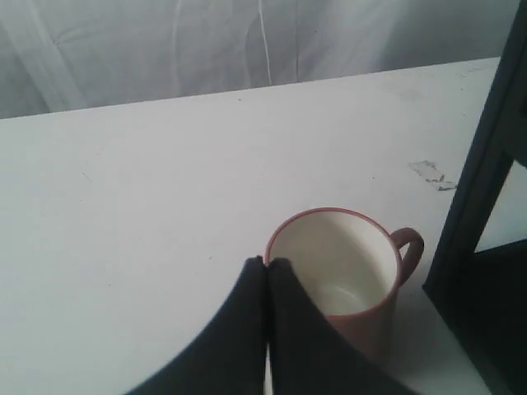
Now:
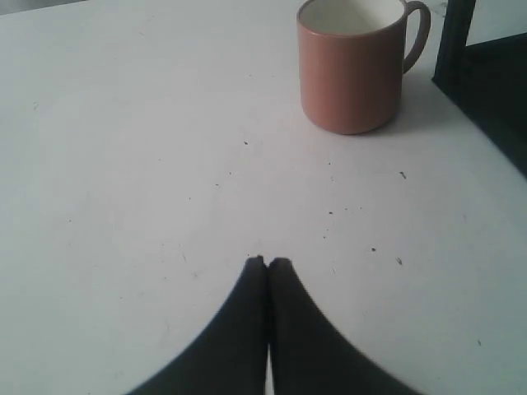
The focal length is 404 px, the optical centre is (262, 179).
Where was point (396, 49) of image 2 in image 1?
[389, 313]
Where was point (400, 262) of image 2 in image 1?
out of view
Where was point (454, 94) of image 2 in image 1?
[452, 324]
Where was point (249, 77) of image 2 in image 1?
[213, 265]
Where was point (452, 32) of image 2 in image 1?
[448, 263]
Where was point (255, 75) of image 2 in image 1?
[220, 261]
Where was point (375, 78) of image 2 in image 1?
[365, 345]
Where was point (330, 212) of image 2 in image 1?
out of view
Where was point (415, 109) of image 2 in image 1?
[408, 340]
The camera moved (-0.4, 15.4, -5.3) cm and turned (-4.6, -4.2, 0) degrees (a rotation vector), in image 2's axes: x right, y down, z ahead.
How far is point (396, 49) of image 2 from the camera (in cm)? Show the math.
In image 1: (389, 313)
Lens distortion: small
Corrected for the turn = (389, 313) rotated by (4.6, 4.2, 0) degrees = (419, 281)
Disparity in y = 281 - 49 = 232 px
Pixels from centre = 281 - 179 = 102 px
Depth = (focal length * move down - pixels from centre * move ahead) / disparity = (404 * 15.4 - 102 * (-5.3)) / 232 = (6221.6 - (-540.6)) / 232 = 6762.2 / 232 = 29.1 cm
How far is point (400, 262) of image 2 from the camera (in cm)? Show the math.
In image 1: out of view, so can't triangulate
Estimated depth: about 24.7 cm
